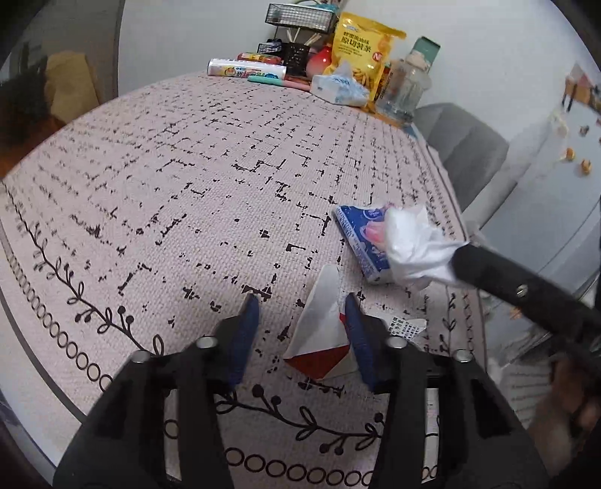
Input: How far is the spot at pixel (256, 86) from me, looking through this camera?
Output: 0.44 meters
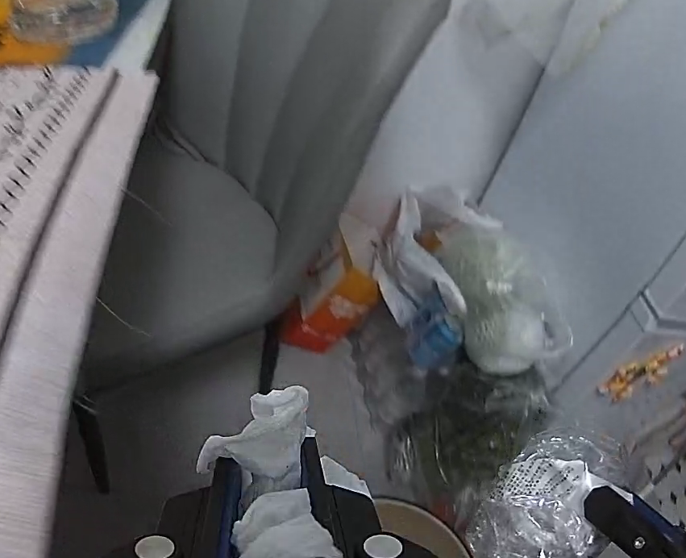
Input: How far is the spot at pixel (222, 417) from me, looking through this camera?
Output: 0.97 meters
